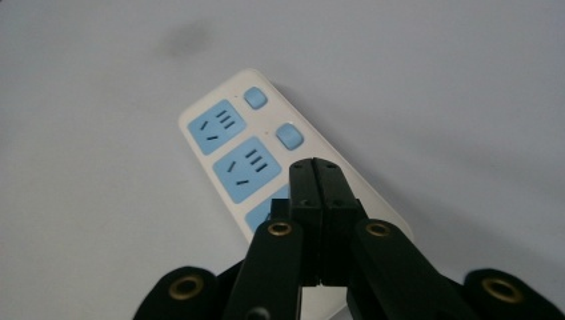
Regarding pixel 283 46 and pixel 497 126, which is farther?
pixel 283 46

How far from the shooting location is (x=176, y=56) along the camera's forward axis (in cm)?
28.8

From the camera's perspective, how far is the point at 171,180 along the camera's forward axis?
221mm

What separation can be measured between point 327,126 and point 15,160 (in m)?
0.303

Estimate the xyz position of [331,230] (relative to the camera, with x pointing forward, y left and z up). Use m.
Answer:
(0.076, -0.013, -0.018)

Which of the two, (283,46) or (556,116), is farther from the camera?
(283,46)

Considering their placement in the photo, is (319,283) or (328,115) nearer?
(319,283)

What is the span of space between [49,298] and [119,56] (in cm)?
23.8

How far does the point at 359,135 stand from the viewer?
0.199 m

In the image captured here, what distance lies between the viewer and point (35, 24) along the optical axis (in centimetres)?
40.3

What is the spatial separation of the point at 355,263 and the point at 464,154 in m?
0.145

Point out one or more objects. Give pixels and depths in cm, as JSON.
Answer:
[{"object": "power strip", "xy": [245, 148], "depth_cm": 18.2}]

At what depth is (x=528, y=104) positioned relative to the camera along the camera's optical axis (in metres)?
0.178

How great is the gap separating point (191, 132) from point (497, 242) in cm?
19.3

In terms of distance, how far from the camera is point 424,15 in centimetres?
23.1

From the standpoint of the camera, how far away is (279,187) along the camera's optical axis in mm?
164

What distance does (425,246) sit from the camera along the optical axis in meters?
0.159

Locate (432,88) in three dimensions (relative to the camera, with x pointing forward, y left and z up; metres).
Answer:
(0.201, -0.105, 0.049)
